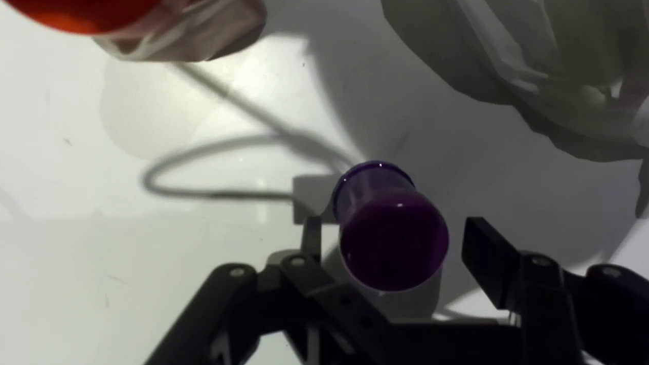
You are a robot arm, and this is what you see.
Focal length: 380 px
Query: Camera-to-pixel (x=319, y=33) range?
Result: 6.9 inches.
Query: I want to know how far the purple tub at (x=391, y=231) is from the camera.
Result: 5.8 inches.
Query: At what distance from the camera does pixel (x=266, y=223) appear?
Result: 8.1 inches.
Query: What distance separates pixel (x=35, y=202) from the camera?
Result: 7.9 inches.
Query: At what distance from the camera does pixel (x=62, y=120) appear?
Result: 7.4 inches.
Query: what depth is pixel (x=623, y=169) at
Result: 8.0 inches.
Query: If I'm looking through this camera, how far away is pixel (x=243, y=54)?
Result: 7.0 inches.
Query: Is pixel (x=253, y=211) less than 20 inches from the camera?
Result: Yes.
